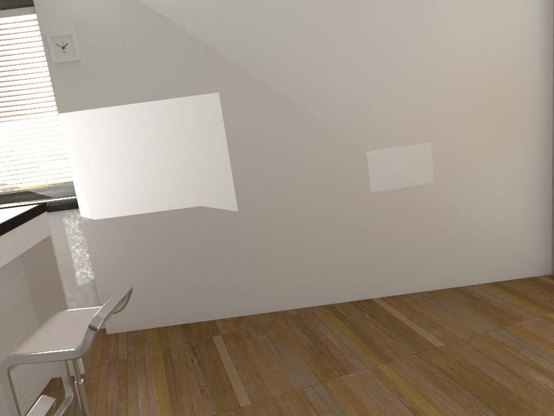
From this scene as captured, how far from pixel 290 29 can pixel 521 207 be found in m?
2.12

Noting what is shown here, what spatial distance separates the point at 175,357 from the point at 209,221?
0.95 metres

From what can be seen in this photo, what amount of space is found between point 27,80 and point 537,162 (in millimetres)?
12240

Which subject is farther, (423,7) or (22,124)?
(22,124)

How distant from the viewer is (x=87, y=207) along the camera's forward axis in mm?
3396

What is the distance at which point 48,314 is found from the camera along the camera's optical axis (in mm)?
2990

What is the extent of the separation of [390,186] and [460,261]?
810 millimetres

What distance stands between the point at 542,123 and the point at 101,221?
10.6 ft

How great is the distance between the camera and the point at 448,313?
3.27m

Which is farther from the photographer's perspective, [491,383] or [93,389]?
[93,389]

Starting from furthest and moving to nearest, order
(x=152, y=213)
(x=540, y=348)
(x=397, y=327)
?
(x=152, y=213), (x=397, y=327), (x=540, y=348)

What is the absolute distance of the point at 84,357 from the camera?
10.8 ft

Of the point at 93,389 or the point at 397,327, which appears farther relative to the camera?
the point at 397,327

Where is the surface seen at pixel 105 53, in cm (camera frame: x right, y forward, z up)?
(-113, 318, 102)

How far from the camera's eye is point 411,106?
3.35m

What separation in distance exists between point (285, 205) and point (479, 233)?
1.47 metres

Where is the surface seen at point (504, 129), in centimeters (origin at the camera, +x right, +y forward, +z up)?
(162, 342, 56)

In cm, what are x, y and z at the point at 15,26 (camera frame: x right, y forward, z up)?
(-185, 340, 129)

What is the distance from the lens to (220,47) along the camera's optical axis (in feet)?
10.5

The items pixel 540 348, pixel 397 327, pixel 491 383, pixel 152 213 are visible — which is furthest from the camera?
pixel 152 213

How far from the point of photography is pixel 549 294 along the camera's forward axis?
3.37 meters

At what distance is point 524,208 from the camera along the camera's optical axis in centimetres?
355

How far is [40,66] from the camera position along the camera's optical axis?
3.46 meters
